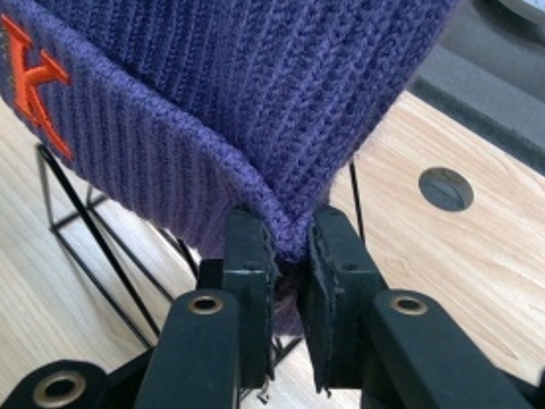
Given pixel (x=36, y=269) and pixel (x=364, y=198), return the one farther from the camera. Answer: pixel (x=364, y=198)
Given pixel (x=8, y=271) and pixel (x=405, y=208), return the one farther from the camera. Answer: pixel (x=405, y=208)
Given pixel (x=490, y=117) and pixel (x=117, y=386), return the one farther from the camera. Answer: pixel (x=490, y=117)
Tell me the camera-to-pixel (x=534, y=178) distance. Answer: 0.416 metres
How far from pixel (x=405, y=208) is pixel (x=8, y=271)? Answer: 0.319 metres
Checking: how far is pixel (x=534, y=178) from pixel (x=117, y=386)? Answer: 0.446 metres
